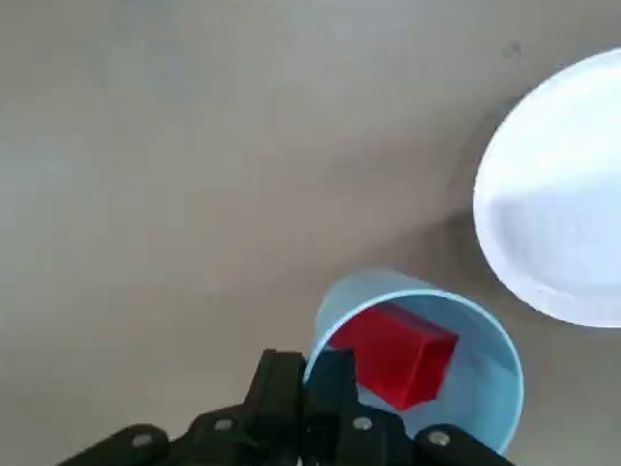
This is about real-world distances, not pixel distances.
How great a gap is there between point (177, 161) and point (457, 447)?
12.59 inches

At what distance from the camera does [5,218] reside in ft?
1.421

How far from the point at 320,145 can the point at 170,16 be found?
0.459 ft

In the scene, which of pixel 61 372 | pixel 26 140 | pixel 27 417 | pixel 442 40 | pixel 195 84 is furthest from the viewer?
pixel 27 417

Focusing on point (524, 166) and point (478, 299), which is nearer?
point (524, 166)

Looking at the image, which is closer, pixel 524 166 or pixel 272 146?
pixel 524 166

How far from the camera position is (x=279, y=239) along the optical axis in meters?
0.365

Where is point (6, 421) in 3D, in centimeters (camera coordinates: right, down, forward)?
(-35.6, 22.1, 54.7)

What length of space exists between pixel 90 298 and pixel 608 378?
0.457m

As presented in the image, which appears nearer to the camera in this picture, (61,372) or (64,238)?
(64,238)

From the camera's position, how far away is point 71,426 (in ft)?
1.705

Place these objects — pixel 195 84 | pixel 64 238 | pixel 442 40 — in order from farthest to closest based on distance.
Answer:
1. pixel 64 238
2. pixel 195 84
3. pixel 442 40

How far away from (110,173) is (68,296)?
0.145m

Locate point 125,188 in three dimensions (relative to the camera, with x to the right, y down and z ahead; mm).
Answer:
(-155, -38, 386)

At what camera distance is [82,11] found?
13.43 inches

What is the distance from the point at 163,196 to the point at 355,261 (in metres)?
0.167

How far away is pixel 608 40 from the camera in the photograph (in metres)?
0.258

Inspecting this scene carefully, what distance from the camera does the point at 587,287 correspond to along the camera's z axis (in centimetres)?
30.6

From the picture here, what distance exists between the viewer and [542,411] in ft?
1.175

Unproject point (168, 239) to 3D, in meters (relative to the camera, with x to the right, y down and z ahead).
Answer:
(-0.121, 0.005, 0.394)

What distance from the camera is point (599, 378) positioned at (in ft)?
1.098

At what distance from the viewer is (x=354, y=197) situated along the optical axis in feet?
1.103

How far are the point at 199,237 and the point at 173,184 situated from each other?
0.158 feet
